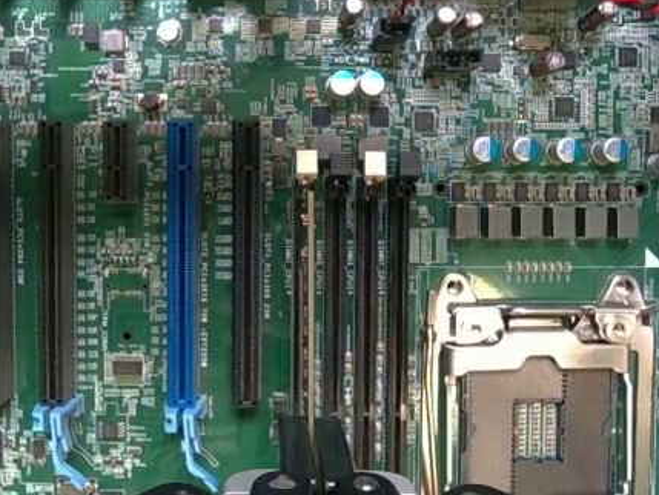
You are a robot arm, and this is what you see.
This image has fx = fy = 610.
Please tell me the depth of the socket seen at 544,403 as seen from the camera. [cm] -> around 21 cm
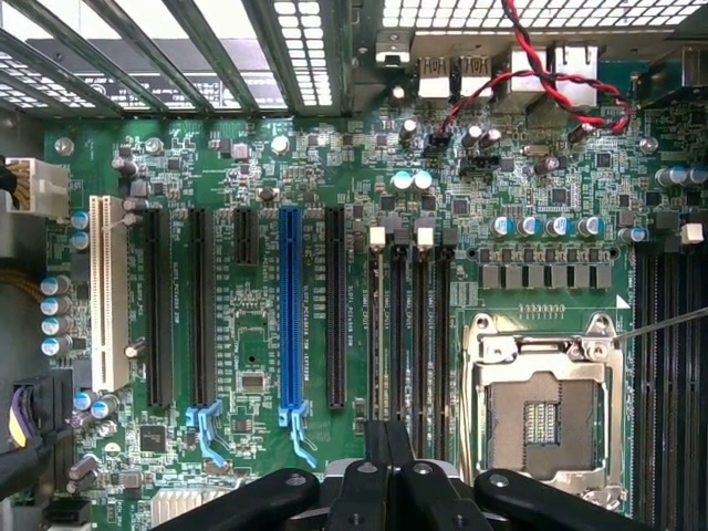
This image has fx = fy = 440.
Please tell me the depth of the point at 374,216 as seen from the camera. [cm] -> around 20 cm
